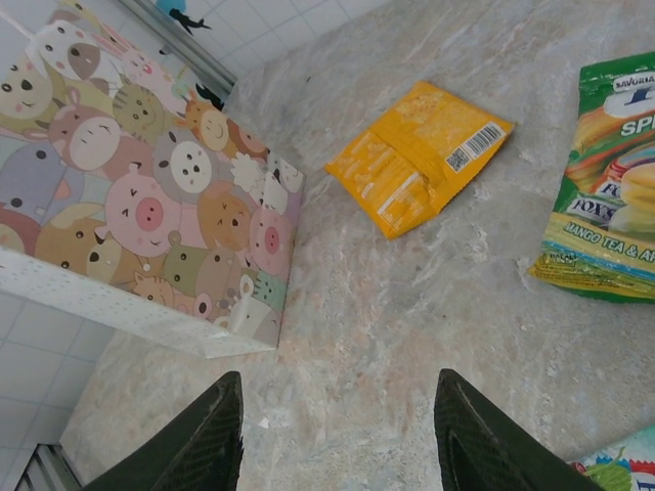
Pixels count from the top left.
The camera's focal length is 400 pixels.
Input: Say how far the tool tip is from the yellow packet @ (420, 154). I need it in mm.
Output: 274 millimeters
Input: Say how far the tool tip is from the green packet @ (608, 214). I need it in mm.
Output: 197 millimeters
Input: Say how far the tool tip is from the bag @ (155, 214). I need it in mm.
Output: 263 millimeters
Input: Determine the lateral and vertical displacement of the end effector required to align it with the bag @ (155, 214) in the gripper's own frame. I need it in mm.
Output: 142 millimeters to the left, then 41 millimeters down
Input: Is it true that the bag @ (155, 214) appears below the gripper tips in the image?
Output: no
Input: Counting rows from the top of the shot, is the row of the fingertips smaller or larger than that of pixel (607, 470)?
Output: smaller
